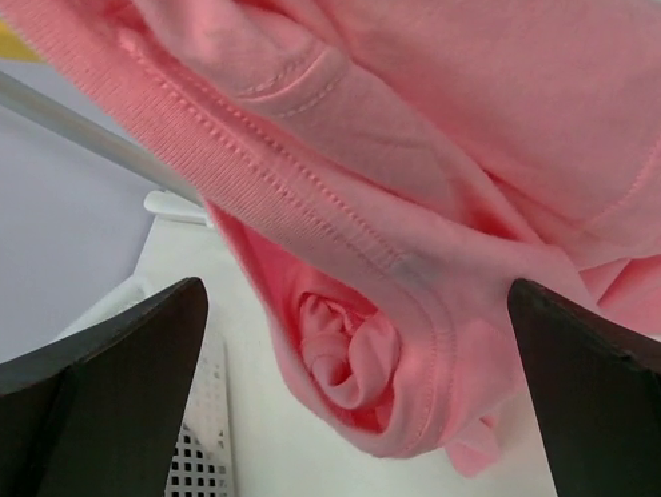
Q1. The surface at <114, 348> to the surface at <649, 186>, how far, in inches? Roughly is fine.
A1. approx. 6 inches

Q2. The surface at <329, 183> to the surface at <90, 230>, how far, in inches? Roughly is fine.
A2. approx. 25 inches

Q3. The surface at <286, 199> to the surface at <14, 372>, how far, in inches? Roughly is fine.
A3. approx. 2 inches

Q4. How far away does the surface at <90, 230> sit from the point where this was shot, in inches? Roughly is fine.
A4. approx. 27 inches

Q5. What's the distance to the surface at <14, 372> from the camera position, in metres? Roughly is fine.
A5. approx. 0.09 metres

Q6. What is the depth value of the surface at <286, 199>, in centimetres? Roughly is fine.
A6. approx. 11 centimetres

